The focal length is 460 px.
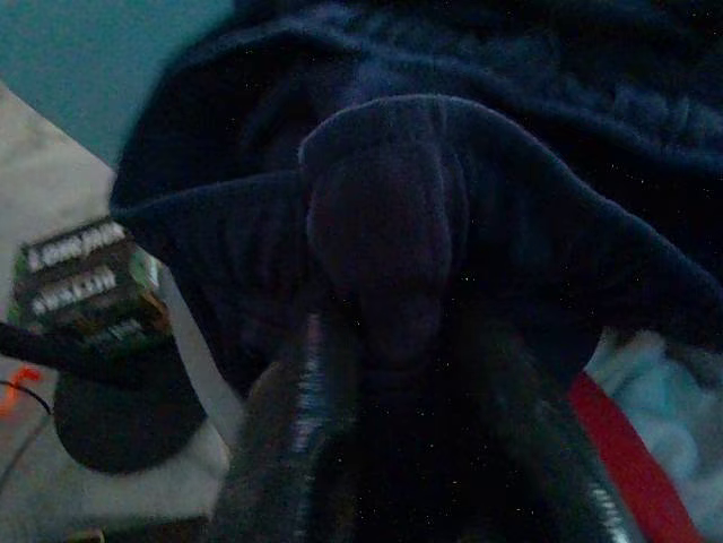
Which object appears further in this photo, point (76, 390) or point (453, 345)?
point (76, 390)

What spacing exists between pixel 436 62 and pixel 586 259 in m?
0.052

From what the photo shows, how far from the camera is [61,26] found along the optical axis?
0.226 meters

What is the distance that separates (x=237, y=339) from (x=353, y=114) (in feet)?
0.242

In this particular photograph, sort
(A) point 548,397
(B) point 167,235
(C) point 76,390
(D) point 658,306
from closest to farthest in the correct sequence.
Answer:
(A) point 548,397 < (D) point 658,306 < (B) point 167,235 < (C) point 76,390

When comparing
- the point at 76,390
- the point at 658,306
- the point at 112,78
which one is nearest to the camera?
the point at 658,306

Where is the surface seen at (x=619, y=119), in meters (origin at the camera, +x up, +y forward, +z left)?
(0.030, 0.090, -0.050)

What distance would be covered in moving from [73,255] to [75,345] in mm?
146

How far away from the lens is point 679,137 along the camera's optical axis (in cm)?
8.6

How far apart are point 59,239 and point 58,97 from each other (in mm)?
630

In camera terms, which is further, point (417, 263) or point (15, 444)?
point (15, 444)

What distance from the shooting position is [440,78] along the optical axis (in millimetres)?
96

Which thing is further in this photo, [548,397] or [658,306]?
[658,306]

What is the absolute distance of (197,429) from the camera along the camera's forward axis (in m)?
0.743

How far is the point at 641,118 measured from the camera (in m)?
0.089

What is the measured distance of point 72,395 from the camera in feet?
2.541

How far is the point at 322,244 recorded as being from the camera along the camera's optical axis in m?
0.076

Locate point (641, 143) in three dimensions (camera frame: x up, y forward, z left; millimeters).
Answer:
(25, 88, -53)

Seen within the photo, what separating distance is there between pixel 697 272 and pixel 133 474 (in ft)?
2.789

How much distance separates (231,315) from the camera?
118 mm

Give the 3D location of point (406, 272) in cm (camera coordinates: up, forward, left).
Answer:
(0.0, 7.2, -0.6)

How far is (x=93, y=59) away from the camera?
24.0 cm

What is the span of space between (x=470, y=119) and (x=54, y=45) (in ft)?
0.823
